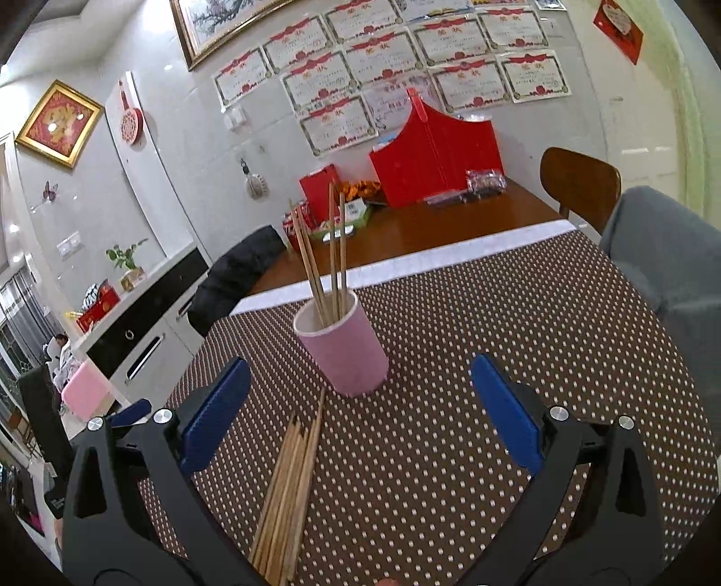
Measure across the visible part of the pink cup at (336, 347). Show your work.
Actual size ≈ 7.4 cm
Edge pixels: (313, 359), (372, 330)
Size in the image = √((372 - 313)² + (359 - 330)²) = 66 px
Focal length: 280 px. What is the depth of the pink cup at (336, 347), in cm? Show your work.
Depth = focal length · actual size / size in the image = 280 · 7.4 / 66 = 31.4 cm
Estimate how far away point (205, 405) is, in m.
0.073
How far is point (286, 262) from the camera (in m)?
0.835
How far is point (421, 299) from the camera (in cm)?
43.5
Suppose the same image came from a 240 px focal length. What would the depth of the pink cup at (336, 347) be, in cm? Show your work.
Depth = focal length · actual size / size in the image = 240 · 7.4 / 66 = 26.9 cm
